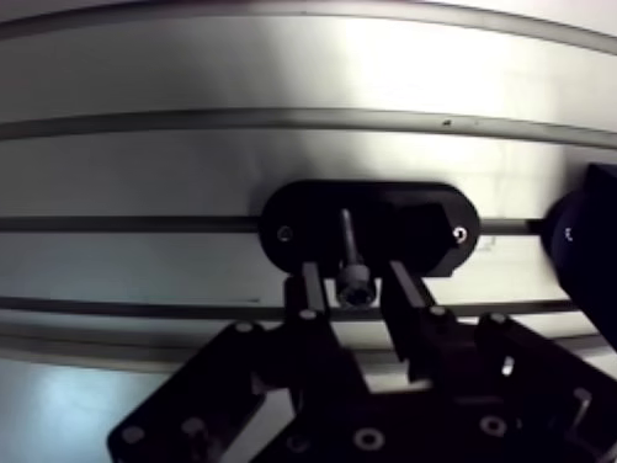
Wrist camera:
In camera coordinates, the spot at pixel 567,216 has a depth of 216 mm.
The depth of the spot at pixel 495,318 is 135 mm.
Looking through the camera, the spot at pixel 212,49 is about 185 mm away.
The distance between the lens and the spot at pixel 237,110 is 200 mm.
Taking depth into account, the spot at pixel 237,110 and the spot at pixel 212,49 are 29 mm apart.
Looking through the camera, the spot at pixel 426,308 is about 144 mm away.
